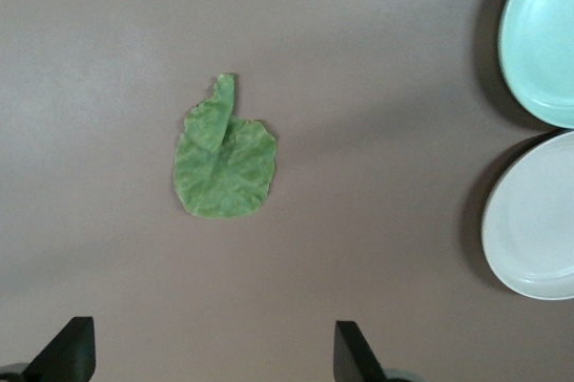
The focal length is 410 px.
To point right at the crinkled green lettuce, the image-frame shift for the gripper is up.
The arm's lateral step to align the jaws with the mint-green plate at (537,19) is 296 millimetres right.
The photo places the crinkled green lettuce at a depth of 422 millimetres.
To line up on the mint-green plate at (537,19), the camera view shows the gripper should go up.
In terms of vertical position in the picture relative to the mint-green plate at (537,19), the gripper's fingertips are further down.
